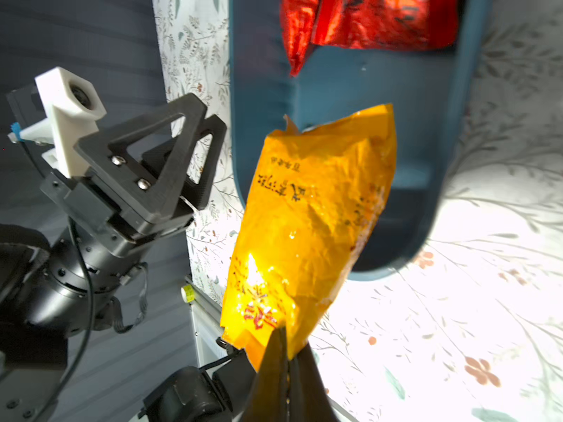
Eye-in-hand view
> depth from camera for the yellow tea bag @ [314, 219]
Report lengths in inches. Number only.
3.1
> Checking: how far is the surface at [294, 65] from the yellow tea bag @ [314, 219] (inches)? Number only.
5.8
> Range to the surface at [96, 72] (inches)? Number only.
17.6
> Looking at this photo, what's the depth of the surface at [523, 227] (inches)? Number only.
4.9
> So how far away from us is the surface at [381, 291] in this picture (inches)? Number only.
7.8
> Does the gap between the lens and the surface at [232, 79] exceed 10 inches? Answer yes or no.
No
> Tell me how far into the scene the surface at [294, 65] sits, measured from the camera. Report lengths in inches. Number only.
7.1
